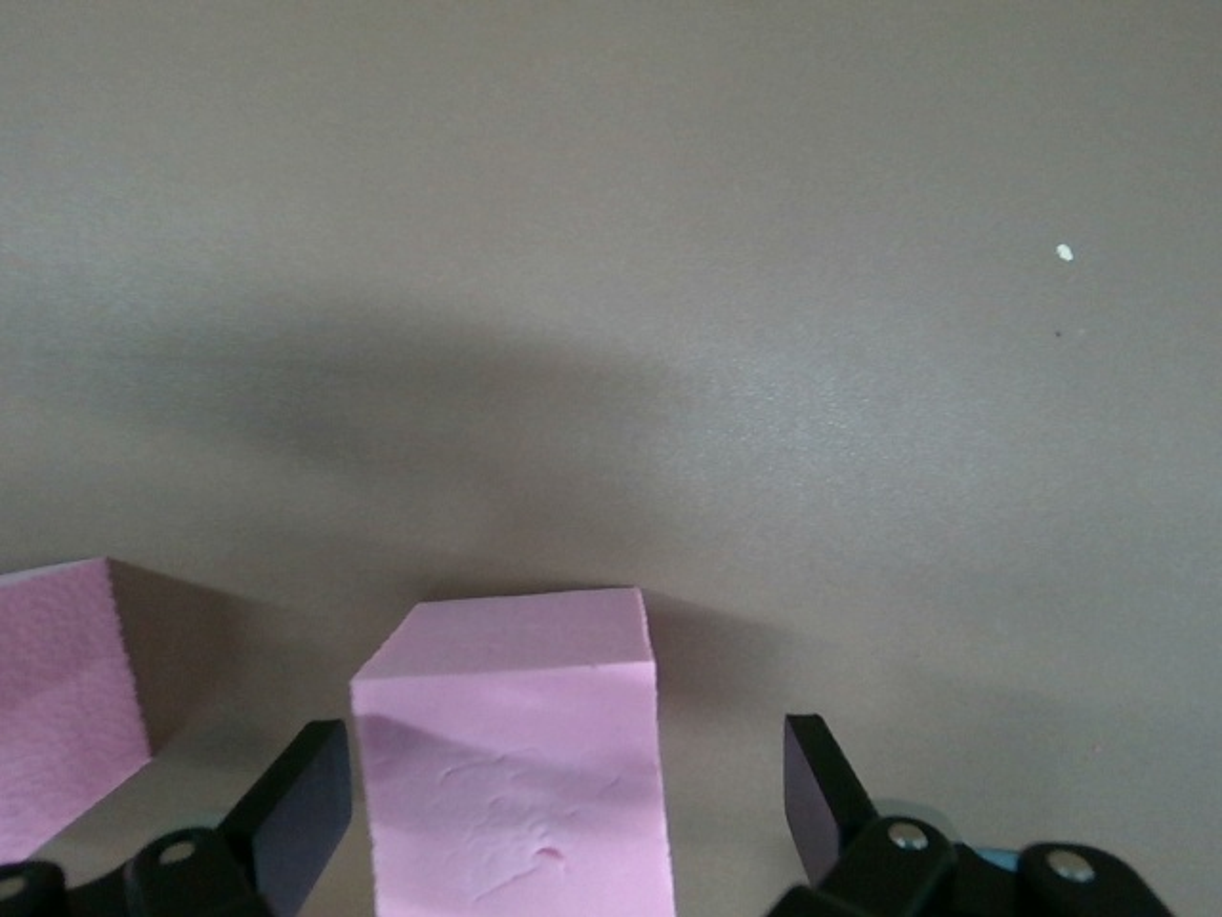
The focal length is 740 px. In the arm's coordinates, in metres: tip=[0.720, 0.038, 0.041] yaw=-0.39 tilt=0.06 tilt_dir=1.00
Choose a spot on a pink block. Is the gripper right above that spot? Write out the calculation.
Pink block: at (514, 767)
Spot straight below the gripper: (566, 730)
Error right in the image ≈ -0.009 m
Error up in the image ≈ 0.001 m
Image right, in the arm's axes = (cos(yaw), sin(yaw)) = (cos(-0.39), sin(-0.39)) = (0.925, -0.380)
Image up, in the arm's axes = (-sin(yaw), cos(yaw)) = (0.380, 0.925)
Move = error right * image right + error up * image up = -0.009 * (0.925, -0.380) + 0.001 * (0.380, 0.925) = (-0.008, 0.004) m
Target = tip + move = (0.720, 0.038) + (-0.008, 0.004) = (0.712, 0.042) m
Distance to move = sqrt((-0.008)^2 + 0.004^2) = 0.009 m
Lined up (within 0.02 m)? 0.009 < 0.02, so yes
